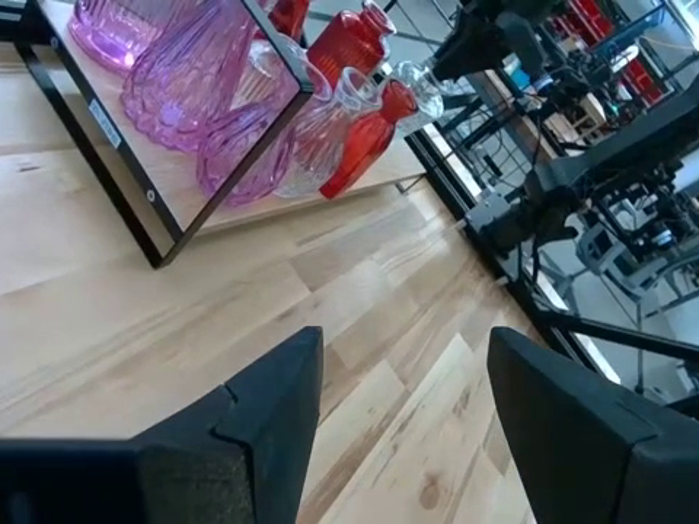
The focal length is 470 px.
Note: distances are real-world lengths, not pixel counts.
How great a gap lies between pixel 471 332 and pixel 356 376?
225mm

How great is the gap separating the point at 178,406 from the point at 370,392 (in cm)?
17.2

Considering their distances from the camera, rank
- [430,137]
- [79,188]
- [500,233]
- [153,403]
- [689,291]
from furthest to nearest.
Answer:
[689,291], [430,137], [500,233], [79,188], [153,403]

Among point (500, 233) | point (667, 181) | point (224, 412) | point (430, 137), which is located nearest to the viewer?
point (224, 412)

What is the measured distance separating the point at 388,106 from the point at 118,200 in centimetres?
22.1

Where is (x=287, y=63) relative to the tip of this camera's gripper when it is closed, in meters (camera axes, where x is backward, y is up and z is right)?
(-0.123, 0.117, -0.045)

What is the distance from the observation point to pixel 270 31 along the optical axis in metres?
0.23

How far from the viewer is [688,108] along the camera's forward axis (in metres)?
0.55

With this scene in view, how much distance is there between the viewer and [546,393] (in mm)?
77

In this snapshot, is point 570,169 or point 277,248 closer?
point 277,248

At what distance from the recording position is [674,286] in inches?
195.31

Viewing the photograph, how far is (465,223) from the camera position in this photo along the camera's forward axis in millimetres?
724

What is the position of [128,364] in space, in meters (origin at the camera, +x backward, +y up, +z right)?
(-0.288, -0.062, -0.132)

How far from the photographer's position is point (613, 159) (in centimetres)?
60.8

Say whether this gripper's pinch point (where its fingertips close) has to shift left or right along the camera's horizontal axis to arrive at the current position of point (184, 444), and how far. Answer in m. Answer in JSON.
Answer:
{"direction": "left", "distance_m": 0.035}

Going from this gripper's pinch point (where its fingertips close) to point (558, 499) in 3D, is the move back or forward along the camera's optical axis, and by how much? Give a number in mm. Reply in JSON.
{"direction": "back", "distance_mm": 34}

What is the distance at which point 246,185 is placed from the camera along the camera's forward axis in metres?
0.32

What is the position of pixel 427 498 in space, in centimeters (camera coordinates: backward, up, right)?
(-38.8, -19.8, 6.5)

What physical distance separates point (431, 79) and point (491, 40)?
6.8cm

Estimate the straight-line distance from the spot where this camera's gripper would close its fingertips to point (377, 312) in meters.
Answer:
0.37

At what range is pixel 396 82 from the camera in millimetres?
399

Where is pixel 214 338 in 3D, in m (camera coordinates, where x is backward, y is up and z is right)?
(-0.338, -0.054, -0.095)

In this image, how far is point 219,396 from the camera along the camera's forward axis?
0.233ft

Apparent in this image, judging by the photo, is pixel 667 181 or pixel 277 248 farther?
pixel 667 181

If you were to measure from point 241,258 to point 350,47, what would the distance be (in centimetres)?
19.8

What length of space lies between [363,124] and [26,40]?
25.8 cm

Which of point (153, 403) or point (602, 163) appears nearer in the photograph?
point (153, 403)
